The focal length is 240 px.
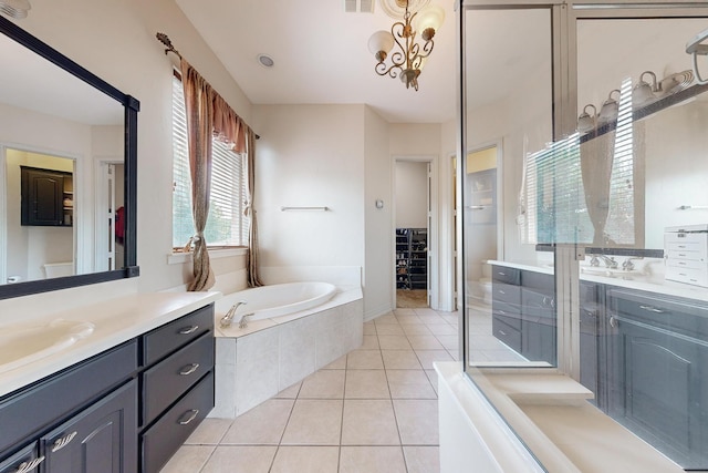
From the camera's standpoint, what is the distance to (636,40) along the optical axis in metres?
1.13

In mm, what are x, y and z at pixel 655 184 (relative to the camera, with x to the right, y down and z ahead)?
(1289, -222, 1041)

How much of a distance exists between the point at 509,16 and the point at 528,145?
26.9 inches

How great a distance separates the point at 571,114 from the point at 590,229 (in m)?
0.52

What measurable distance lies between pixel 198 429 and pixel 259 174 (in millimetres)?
2572

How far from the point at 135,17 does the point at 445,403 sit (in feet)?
8.54

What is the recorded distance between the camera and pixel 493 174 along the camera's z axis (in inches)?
67.3

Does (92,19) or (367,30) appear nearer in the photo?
(92,19)

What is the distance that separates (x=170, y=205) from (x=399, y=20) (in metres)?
2.25

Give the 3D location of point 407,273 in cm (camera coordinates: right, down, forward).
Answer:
(118, 81, 537)

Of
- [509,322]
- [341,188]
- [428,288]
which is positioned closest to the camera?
[509,322]

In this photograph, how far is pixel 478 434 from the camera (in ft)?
2.18

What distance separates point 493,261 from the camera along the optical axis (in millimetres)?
1899

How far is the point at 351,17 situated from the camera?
1.92m

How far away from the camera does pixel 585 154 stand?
114cm

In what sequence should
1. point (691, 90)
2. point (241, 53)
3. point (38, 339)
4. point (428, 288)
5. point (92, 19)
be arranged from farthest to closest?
point (428, 288) → point (241, 53) → point (92, 19) → point (691, 90) → point (38, 339)

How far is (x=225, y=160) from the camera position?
2.64m

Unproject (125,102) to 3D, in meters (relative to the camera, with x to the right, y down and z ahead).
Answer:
(-1.29, -0.75, 1.37)

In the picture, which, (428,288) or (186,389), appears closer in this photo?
(186,389)

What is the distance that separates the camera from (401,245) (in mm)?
5402

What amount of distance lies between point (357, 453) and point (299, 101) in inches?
135

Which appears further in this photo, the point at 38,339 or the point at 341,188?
the point at 341,188

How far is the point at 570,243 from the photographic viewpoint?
1104 mm
